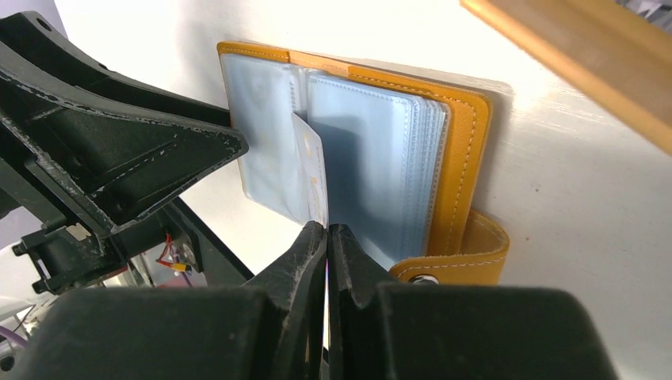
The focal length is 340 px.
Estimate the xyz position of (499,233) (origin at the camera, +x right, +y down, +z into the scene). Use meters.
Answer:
(0.057, 0.016, 0.117)

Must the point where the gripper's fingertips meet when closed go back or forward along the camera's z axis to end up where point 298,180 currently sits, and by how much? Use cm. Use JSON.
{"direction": "forward", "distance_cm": 3.2}

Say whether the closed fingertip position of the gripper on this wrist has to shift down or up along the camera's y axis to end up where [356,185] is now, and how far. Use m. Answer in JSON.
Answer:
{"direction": "up", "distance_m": 0.020}

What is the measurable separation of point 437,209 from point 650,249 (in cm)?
5.9

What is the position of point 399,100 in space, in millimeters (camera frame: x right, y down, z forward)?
(23, -30, 119)

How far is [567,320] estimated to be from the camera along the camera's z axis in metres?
0.03

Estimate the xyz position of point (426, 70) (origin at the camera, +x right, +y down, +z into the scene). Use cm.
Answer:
(3.2, -4.1, 11.7)

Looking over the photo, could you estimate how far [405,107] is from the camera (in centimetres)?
11.8

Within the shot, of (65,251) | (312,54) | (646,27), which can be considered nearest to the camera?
(646,27)

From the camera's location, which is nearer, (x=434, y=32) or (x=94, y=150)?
(x=434, y=32)

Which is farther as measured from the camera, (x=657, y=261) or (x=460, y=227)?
(x=460, y=227)

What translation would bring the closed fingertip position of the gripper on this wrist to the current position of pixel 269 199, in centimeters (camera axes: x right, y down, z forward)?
(-3.6, -1.2, 6.1)

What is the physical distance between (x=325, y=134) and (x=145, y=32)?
0.745 feet

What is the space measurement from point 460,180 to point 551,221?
3.0 cm

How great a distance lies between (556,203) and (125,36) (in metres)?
0.37

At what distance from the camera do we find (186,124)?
17.5 centimetres

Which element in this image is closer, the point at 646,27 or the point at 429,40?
the point at 646,27

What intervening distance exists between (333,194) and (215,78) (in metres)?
0.13

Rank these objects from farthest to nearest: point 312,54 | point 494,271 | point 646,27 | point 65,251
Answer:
point 65,251, point 312,54, point 494,271, point 646,27

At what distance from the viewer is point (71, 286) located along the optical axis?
0.38 meters

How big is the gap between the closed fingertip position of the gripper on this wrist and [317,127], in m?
0.05

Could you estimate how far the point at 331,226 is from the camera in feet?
0.46

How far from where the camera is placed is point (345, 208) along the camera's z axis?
158mm

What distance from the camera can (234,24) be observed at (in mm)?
187

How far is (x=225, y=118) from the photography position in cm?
21.7

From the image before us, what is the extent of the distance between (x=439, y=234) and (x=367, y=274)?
0.171 feet

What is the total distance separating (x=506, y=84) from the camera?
0.330ft
